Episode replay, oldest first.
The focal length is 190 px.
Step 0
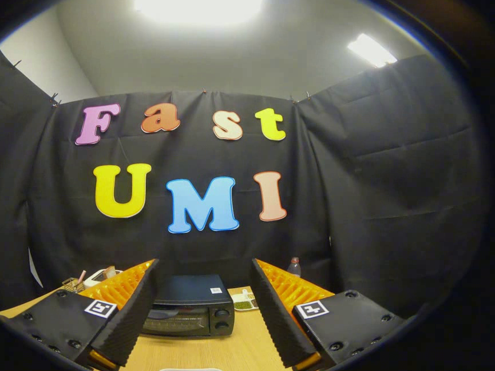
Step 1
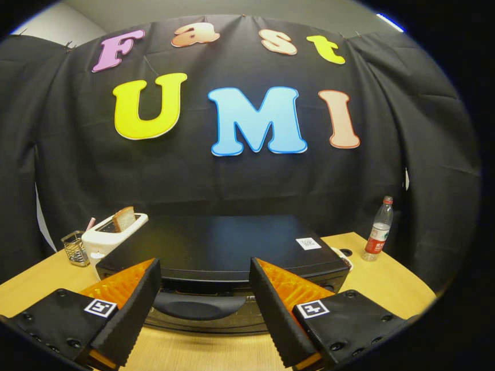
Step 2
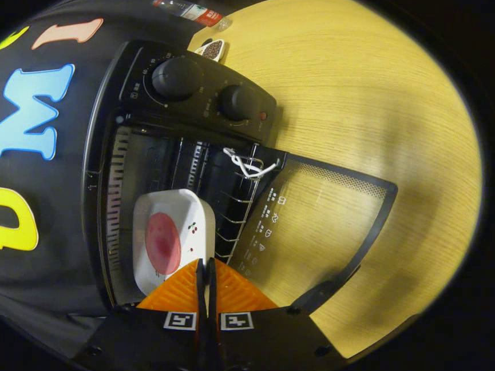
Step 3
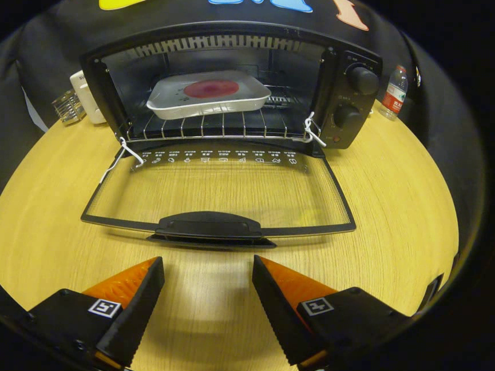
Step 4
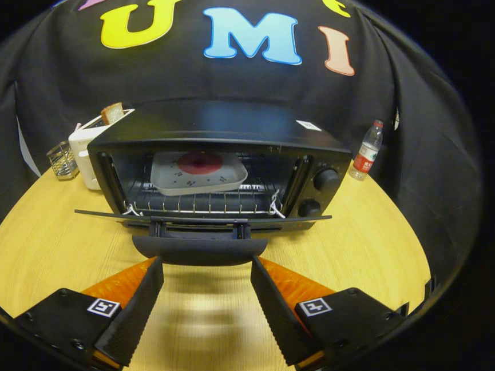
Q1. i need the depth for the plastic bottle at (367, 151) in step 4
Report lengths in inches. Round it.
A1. It's roughly 18 inches from the lens.

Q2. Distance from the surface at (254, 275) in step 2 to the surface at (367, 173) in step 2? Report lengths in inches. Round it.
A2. roughly 8 inches

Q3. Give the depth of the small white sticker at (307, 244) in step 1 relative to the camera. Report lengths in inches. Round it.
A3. Looks like 10 inches.

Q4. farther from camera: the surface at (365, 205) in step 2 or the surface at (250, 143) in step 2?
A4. The surface at (250, 143) in step 2 lies farther out.

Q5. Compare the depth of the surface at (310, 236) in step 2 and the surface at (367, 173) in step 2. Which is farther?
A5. The surface at (310, 236) in step 2 lies farther out.

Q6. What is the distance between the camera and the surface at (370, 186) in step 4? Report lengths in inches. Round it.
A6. 19 inches, roughly.

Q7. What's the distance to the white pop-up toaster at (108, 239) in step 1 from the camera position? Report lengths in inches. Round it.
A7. The depth is 11 inches.

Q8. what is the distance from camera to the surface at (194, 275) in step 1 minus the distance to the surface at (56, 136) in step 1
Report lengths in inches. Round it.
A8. Something like -13 inches.

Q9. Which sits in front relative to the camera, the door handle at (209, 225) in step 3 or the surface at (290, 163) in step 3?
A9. The door handle at (209, 225) in step 3, by the look of it.

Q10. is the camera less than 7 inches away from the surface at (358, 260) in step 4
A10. no

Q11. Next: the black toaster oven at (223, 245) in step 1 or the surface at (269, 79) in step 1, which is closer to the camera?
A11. The black toaster oven at (223, 245) in step 1 is closer.

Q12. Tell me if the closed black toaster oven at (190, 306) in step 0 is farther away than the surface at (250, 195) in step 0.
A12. no

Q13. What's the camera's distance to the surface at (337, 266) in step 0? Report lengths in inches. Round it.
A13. The camera is 33 inches from the surface at (337, 266) in step 0.

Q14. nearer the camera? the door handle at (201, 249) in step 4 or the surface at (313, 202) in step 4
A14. The door handle at (201, 249) in step 4 is closest.

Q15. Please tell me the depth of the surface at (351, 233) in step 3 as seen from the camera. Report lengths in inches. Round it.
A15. Approximately 7 inches.

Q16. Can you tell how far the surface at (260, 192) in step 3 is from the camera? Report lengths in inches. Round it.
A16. 8 inches, roughly.

